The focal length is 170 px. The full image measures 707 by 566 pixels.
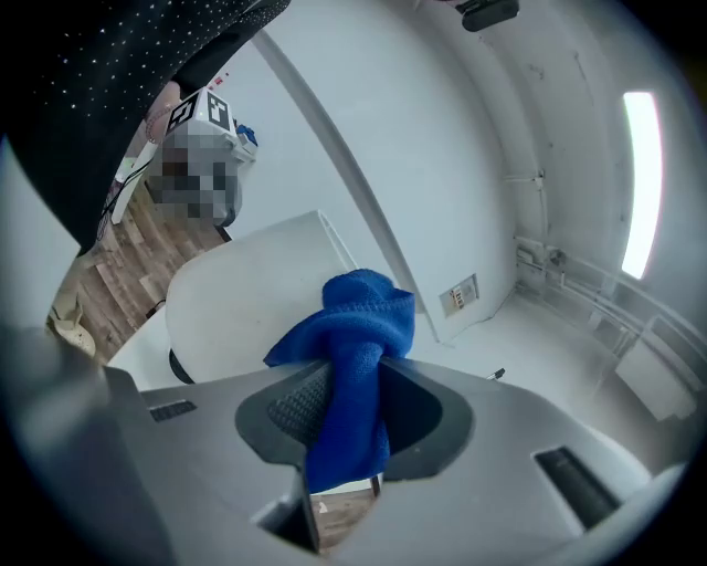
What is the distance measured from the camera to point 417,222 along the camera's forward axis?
150.7cm

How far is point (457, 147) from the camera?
4.080 ft

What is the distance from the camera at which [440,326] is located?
2084 mm

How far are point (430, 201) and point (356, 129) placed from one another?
924 millimetres

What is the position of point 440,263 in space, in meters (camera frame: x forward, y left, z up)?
(1.708, -0.905, 0.151)

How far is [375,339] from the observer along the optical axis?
0.09 m

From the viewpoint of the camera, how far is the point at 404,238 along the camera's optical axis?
61.07 inches

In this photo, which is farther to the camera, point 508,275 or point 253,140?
point 508,275

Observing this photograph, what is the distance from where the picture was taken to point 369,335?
9.4 cm

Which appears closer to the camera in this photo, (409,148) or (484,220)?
(409,148)

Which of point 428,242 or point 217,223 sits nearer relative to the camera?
point 217,223

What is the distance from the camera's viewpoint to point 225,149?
17.0 centimetres

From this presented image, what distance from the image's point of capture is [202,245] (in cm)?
114.8

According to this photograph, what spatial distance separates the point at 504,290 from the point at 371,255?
2.09 m

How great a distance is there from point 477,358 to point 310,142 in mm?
3079

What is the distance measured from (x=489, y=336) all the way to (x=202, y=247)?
3476 millimetres

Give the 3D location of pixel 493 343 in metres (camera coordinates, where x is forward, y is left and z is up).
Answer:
(1.809, -1.844, -0.891)

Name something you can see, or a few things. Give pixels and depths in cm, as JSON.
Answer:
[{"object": "cloth", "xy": [359, 332], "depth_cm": 9.4}]
